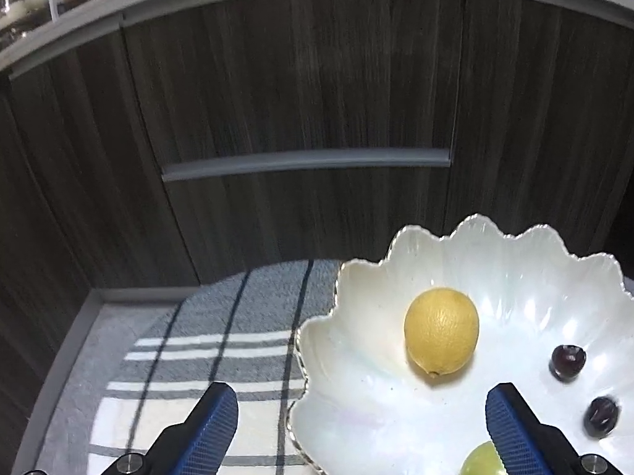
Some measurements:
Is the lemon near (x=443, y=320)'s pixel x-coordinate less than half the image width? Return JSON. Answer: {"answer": "no"}
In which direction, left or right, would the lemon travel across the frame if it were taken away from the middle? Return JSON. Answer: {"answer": "right"}
